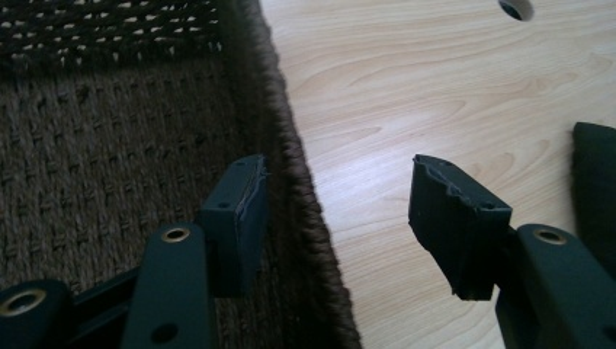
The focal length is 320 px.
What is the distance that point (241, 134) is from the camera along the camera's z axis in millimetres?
226

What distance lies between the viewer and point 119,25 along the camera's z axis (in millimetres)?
212

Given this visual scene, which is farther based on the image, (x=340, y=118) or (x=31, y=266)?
(x=340, y=118)

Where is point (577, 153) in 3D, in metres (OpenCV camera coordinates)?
(0.255, -0.020, 0.296)

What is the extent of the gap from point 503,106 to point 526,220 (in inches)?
4.48

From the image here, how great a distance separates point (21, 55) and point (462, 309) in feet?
1.15

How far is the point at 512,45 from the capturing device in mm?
345

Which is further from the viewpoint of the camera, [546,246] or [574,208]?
[574,208]

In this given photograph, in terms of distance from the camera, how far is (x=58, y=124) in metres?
0.20

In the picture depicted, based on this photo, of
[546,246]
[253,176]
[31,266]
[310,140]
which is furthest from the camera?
[310,140]

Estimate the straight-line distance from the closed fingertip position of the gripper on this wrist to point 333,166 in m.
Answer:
0.14

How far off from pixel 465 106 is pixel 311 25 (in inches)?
6.50

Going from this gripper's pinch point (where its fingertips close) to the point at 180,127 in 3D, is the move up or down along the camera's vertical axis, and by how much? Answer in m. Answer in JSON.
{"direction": "up", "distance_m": 0.035}

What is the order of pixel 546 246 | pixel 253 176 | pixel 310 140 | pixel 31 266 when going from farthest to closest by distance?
pixel 310 140
pixel 31 266
pixel 253 176
pixel 546 246

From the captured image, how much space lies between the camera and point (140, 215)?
0.20 metres

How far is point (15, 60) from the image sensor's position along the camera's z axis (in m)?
0.21

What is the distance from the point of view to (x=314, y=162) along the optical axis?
248mm

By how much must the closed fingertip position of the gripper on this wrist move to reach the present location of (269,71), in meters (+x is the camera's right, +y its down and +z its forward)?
(-0.028, -0.051, 0.040)

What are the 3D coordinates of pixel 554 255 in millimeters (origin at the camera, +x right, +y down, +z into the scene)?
(49, 16, 62)

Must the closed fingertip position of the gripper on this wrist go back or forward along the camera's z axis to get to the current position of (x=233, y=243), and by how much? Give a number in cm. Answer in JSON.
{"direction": "back", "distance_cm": 3.7}

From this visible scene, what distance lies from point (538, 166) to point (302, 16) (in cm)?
26.2

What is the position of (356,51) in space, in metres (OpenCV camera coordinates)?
(0.045, -0.115, 0.295)

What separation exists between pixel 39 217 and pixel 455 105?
13.02 inches

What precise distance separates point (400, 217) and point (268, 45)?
6.35 inches

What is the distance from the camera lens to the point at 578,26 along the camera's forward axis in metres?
0.38

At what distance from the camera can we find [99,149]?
0.20m
